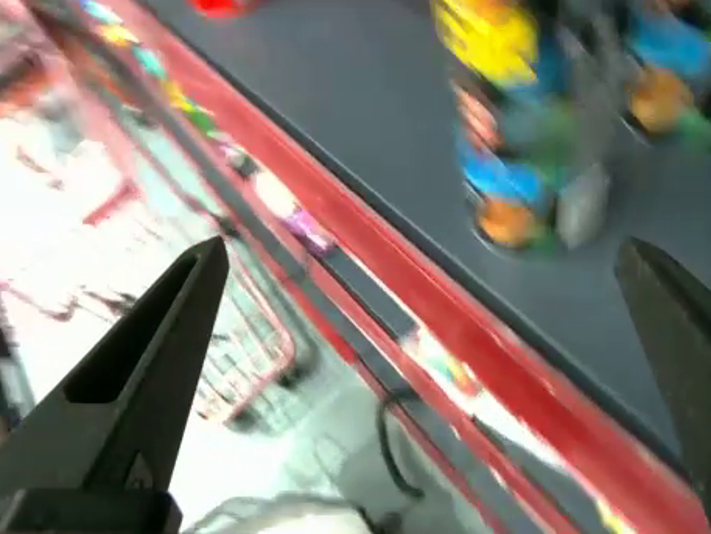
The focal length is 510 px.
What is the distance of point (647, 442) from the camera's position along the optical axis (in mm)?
198

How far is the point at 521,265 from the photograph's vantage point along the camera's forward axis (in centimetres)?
25.2

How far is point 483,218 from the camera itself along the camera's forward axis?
24.0 cm

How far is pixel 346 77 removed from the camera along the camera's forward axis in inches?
14.70

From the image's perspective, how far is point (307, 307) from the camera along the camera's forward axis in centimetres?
133.9

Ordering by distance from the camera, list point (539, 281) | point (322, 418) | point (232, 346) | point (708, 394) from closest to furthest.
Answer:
point (708, 394) < point (539, 281) < point (322, 418) < point (232, 346)

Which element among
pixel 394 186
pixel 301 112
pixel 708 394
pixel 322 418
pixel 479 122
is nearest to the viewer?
pixel 708 394

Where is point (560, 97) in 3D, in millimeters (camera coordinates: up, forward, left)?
(57, 167, -69)

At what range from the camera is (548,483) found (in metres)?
0.562

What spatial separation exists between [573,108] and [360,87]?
0.216 m

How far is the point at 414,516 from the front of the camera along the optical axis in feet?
3.343

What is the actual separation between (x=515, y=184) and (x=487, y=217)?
0.035 metres

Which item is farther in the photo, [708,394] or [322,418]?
[322,418]

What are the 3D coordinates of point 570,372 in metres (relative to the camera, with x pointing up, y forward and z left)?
(-0.047, 0.220, -0.095)

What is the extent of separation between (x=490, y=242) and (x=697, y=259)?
9.6 cm

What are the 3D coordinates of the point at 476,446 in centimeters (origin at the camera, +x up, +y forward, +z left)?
(-22.4, 62.4, -15.2)

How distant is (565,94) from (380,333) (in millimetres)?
577

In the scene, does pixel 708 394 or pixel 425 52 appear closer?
pixel 708 394

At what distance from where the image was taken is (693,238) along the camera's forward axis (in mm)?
236

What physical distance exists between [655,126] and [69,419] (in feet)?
0.948

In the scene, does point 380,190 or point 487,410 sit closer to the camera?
point 380,190

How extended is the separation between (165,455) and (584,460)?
0.640 feet

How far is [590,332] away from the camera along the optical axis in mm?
225
